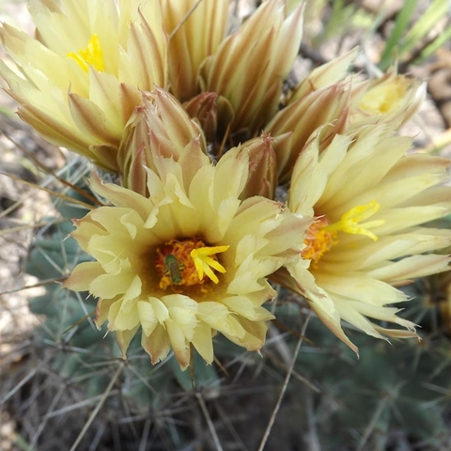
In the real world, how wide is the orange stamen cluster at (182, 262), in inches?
0.6 in or so.
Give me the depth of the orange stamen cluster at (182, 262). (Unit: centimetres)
18.6 cm, roughly.
